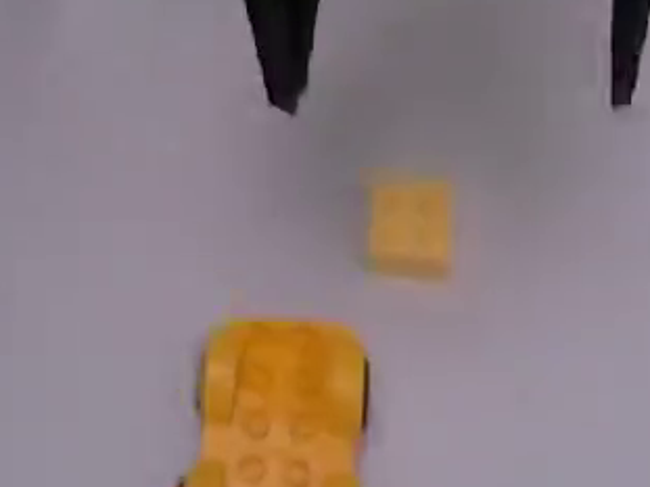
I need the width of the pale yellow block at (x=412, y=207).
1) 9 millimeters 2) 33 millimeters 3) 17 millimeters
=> 2
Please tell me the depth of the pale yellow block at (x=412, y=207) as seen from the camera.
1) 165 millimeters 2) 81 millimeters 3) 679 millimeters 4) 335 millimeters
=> 4
